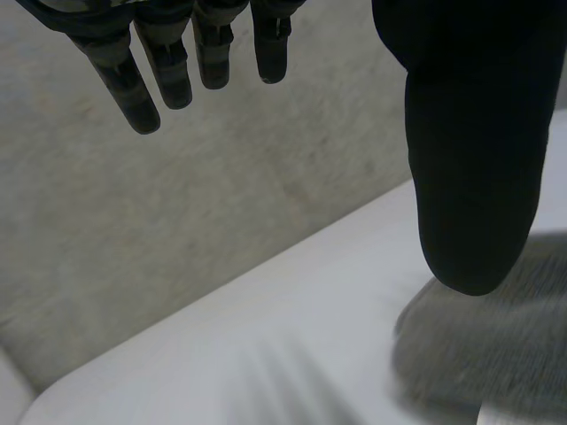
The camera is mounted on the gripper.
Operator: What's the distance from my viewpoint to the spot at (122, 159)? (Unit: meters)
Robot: 0.750 m
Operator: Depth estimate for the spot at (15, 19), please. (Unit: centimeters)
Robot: 64.0 cm
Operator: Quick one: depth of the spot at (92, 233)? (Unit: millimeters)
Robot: 770 mm
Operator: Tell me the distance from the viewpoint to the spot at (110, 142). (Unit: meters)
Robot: 0.735 m
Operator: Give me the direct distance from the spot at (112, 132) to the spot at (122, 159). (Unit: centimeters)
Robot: 6.0 cm
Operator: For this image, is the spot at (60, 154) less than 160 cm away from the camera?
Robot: yep
